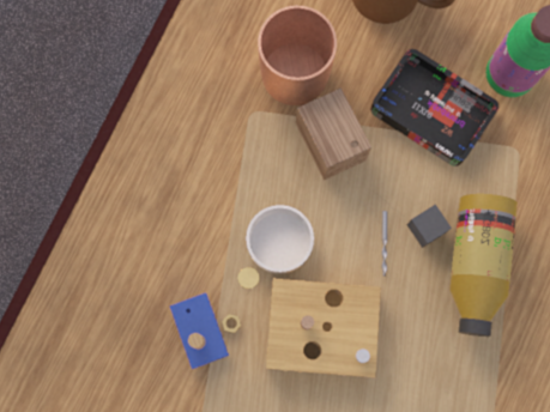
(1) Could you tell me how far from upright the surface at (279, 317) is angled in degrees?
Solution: 90°
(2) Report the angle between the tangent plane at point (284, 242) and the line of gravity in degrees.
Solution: 90°
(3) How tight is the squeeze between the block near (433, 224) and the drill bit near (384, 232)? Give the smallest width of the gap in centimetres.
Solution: 2 centimeters
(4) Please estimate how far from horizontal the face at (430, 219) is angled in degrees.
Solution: 0°
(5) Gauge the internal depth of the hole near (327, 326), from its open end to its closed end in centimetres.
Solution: 1 centimeter
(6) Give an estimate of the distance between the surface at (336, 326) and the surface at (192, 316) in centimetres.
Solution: 14 centimeters
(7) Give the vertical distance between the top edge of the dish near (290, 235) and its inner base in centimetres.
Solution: 2 centimeters
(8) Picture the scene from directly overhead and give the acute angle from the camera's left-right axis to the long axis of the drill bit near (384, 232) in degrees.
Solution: 88°
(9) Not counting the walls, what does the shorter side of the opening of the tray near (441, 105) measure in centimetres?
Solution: 6 centimeters
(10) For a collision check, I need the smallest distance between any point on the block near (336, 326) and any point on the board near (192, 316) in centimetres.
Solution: 4 centimeters
